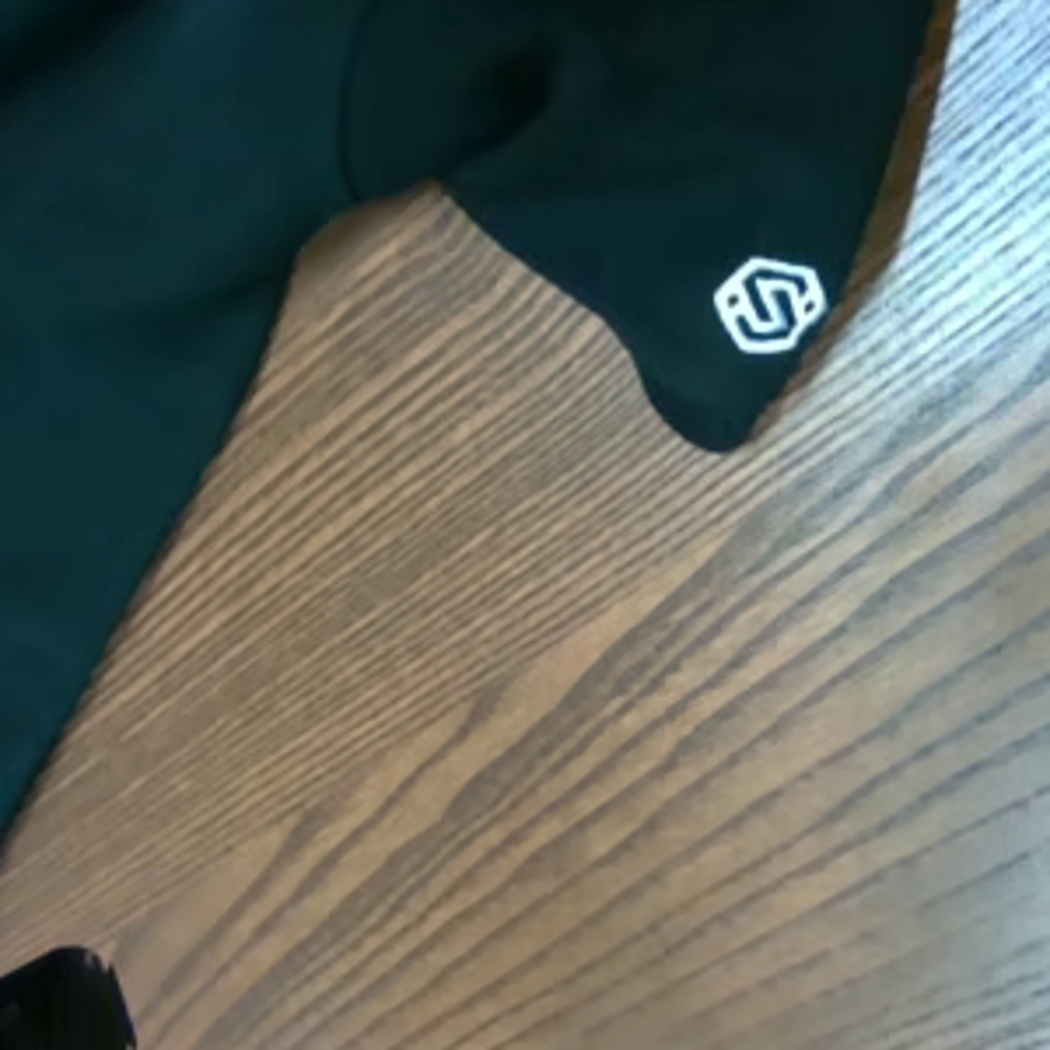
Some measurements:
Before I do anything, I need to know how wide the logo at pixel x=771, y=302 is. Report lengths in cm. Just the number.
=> 1.7
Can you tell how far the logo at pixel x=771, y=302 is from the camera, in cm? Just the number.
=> 19.4
